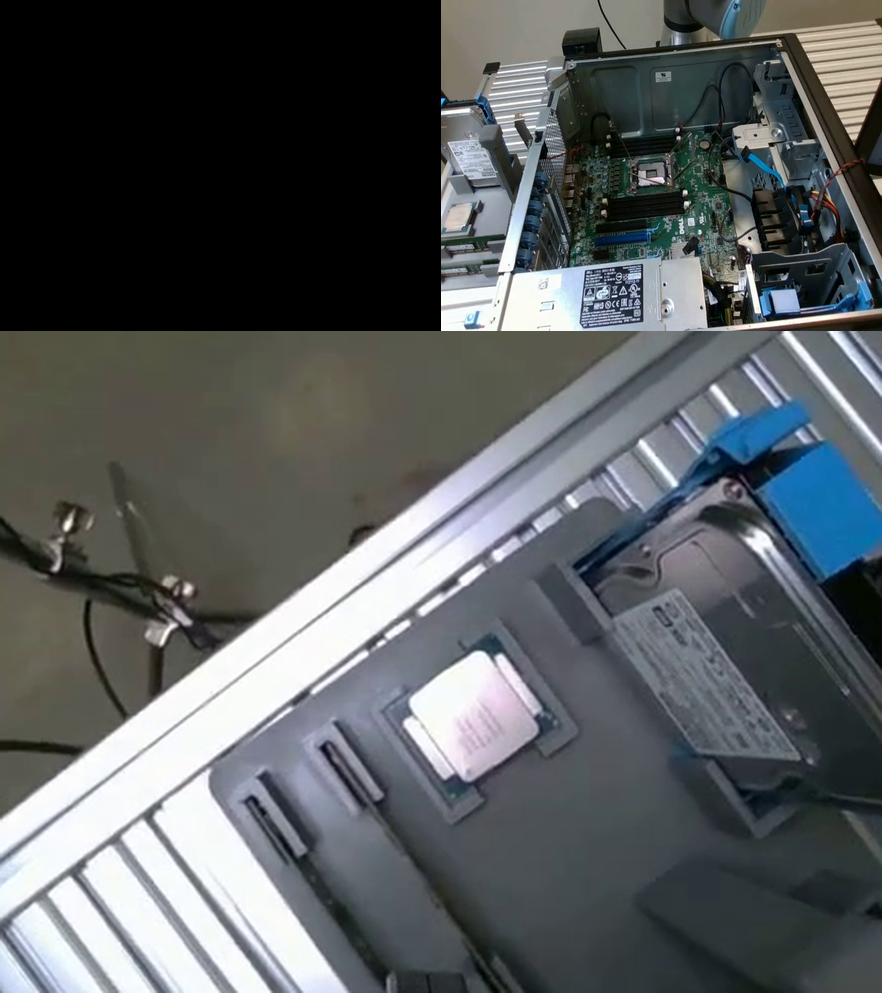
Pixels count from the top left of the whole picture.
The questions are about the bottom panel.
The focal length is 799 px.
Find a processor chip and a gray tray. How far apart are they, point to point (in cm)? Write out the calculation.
Processor chip: pixel (470, 713), depth ≈ 31.6 cm
Gray tray: pixel (608, 864), depth ≈ 32.4 cm
Gap across the image ≈ 8.5 cm
Depth gap = 32.4 - 31.6 = 0.8 cm
Total distance = √(gap across the image² + depth gap²) = √(8.5² + 0.8²) = 8.5 cm
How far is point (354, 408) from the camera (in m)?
1.21
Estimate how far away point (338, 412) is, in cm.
121.4
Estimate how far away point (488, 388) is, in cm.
120.6
